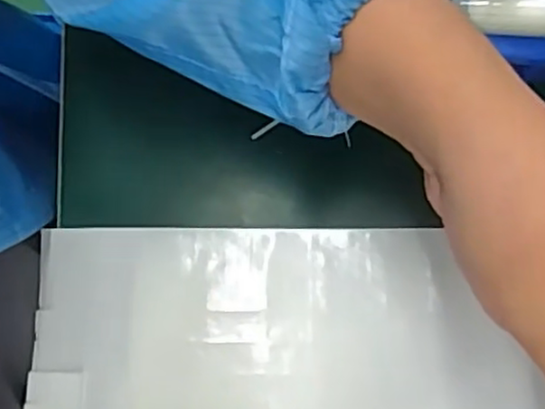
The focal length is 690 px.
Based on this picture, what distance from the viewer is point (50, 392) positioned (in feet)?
1.148

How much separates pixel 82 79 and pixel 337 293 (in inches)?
7.35

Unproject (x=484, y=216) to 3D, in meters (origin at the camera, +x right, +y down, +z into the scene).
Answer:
(0.068, 0.004, 0.220)

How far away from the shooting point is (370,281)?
1.154 ft

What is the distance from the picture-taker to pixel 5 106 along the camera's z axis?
0.380 meters

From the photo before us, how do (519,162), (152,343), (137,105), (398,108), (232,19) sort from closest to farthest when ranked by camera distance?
(519,162), (398,108), (232,19), (152,343), (137,105)

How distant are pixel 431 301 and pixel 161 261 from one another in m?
0.137

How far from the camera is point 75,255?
0.366 meters

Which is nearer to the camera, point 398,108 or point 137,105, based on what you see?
point 398,108

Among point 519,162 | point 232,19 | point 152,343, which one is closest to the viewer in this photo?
point 519,162

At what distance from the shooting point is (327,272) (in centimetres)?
35.5

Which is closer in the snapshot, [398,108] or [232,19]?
[398,108]

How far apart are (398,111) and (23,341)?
233 millimetres

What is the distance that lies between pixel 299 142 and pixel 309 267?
6.7 cm

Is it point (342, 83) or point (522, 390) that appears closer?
point (342, 83)

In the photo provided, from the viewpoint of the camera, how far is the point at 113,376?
34.6cm

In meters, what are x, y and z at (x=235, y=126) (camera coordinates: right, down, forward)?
(-0.020, -0.043, 0.379)

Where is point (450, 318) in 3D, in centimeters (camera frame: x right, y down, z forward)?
(8.6, 5.5, 33.8)

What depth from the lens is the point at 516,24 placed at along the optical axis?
1.010ft

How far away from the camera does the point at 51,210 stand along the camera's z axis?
0.371 meters

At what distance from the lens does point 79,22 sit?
0.298m

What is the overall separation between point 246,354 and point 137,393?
0.055m
